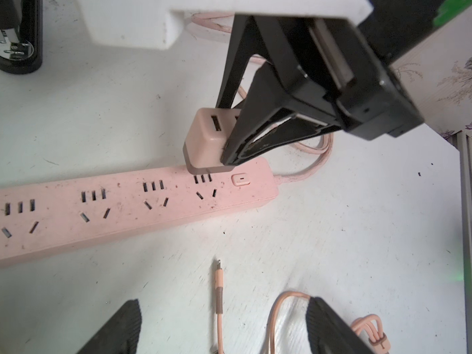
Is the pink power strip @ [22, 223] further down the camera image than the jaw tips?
No
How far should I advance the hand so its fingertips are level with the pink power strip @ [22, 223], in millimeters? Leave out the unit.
56
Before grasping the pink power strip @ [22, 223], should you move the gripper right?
No
